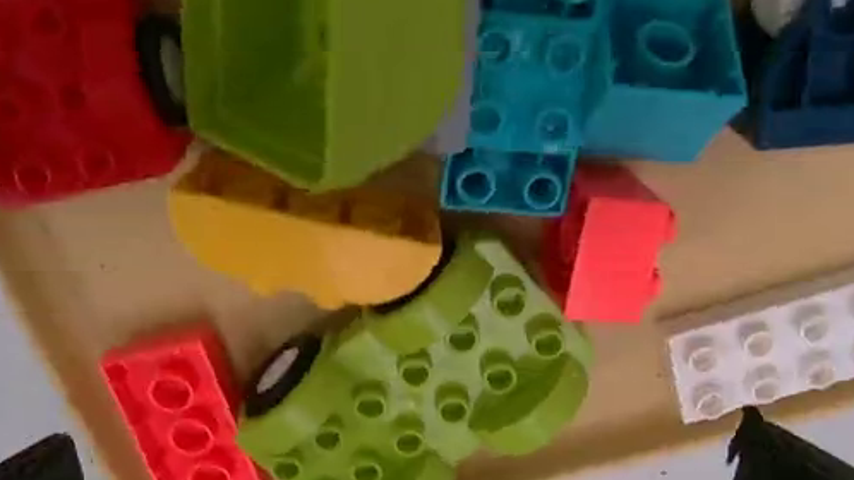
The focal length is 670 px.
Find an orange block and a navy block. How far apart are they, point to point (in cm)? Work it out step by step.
Orange block: at (299, 244), depth ≈ 15.9 cm
Navy block: at (839, 64), depth ≈ 14.2 cm
Difference across the image ≈ 12.5 cm
Depth difference = 15.9 - 14.2 = 1.7 cm
Straight-line distance = √(difference across the image² + depth difference²) = √(12.5² + 1.7²) = 12.6 cm
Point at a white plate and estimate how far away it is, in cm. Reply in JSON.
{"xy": [811, 328], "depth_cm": 19.5}
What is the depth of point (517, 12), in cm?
15.0
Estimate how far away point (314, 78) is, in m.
0.170
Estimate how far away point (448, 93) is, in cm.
13.5
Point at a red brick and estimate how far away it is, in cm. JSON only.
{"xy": [187, 429], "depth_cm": 20.3}
